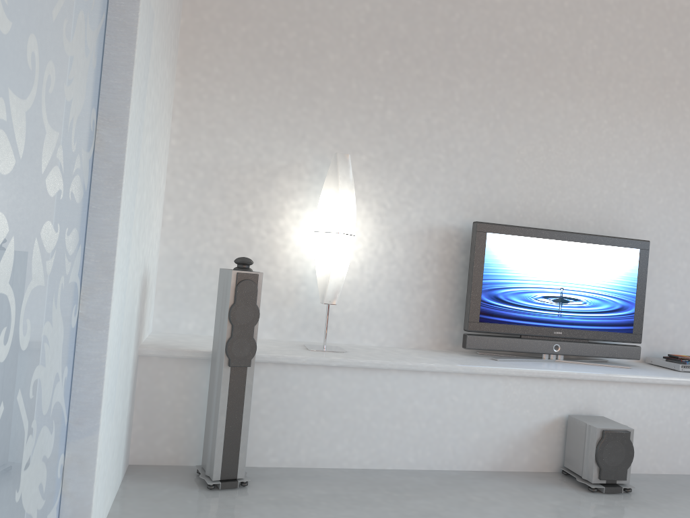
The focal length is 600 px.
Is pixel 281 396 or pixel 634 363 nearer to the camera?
pixel 281 396

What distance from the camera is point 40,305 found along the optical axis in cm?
163

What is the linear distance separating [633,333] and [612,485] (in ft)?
4.09

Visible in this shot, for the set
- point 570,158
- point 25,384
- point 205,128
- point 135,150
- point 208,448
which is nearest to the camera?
point 25,384

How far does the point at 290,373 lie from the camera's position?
3.44 metres

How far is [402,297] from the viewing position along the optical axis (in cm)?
421

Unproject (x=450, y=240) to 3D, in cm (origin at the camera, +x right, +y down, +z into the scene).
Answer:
(76, -13, 428)

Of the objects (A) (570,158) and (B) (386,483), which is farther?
(A) (570,158)

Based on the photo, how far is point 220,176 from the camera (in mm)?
3937

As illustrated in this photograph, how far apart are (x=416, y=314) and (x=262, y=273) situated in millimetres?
1496

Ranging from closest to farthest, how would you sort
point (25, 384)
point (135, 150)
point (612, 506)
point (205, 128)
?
point (25, 384), point (135, 150), point (612, 506), point (205, 128)

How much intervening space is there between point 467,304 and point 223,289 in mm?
1780

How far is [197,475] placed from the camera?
3.20 m

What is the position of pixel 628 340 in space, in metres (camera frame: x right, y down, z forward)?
(2.04, 0.59, 4.31)

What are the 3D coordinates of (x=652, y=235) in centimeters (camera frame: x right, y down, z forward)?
(238, -19, 463)

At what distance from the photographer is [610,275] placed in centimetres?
428

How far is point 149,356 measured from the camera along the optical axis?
3.25 m

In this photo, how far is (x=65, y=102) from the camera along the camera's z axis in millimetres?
1691

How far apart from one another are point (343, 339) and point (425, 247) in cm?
87

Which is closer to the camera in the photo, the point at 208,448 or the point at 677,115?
the point at 208,448

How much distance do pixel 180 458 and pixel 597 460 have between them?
2.39 m

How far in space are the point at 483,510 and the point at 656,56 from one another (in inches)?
144

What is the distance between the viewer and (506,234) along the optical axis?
4104 mm
